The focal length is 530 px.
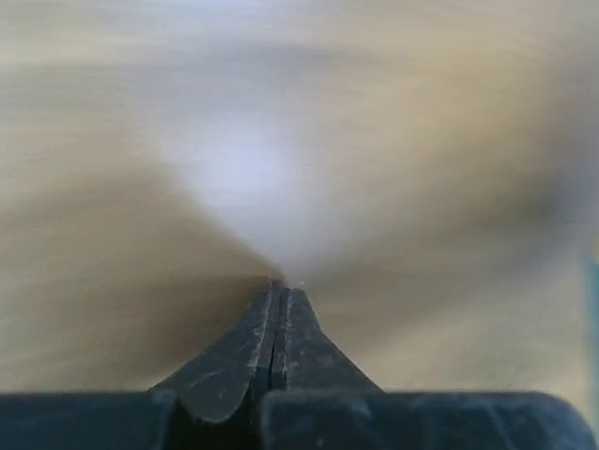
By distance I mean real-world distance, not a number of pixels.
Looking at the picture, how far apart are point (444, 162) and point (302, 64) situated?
0.056 m

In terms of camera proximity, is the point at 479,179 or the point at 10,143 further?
the point at 479,179

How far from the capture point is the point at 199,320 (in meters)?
0.145

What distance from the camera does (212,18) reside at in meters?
0.118

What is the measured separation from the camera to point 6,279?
0.120m

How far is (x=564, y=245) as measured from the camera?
0.657ft

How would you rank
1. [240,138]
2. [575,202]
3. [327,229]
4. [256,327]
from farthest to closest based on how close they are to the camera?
[575,202], [327,229], [240,138], [256,327]

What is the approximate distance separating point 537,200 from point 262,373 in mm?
137

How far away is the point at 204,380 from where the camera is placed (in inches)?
3.19

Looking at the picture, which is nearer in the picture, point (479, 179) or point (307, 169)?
point (307, 169)

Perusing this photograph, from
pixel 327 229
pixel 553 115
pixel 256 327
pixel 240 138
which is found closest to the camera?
pixel 256 327

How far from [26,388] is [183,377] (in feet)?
0.234

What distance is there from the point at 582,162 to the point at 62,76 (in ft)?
0.552

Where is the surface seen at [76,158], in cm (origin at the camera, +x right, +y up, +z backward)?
(-4.9, 1.5, -11.7)

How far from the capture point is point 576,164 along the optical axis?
0.611ft

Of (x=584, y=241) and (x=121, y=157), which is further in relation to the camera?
(x=584, y=241)

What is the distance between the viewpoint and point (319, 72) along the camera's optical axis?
13.3 cm

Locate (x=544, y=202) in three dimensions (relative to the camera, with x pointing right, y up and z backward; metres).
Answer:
(0.087, 0.008, -0.186)

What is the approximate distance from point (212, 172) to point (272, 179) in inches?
0.64

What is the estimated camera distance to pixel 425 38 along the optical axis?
0.142m

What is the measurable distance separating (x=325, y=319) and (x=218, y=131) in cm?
6.9

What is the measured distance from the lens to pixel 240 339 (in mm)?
101

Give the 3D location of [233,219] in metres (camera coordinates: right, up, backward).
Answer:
(-0.017, 0.001, -0.138)
